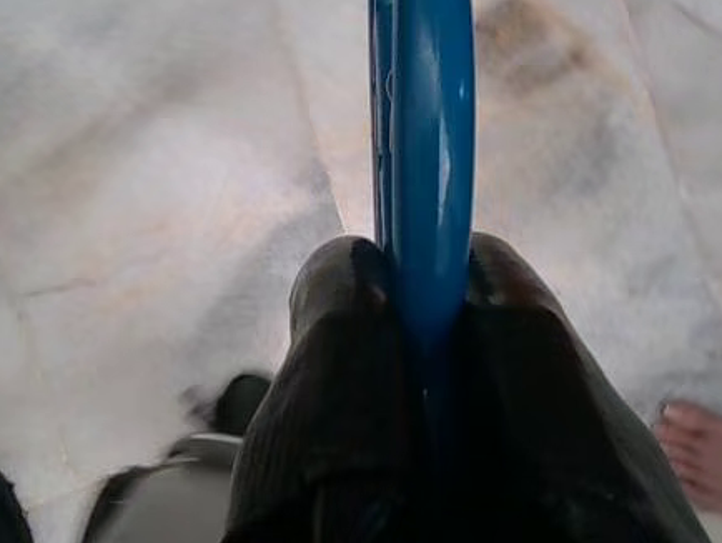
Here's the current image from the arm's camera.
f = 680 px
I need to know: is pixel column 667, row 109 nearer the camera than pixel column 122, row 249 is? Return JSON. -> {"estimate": false}
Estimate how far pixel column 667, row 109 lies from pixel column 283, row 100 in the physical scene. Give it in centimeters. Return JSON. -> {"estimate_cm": 40.4}
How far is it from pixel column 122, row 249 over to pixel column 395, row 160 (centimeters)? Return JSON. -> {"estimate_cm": 61.6}
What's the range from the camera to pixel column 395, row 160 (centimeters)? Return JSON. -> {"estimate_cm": 7.0}
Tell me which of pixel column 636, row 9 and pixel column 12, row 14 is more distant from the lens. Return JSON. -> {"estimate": "pixel column 636, row 9"}
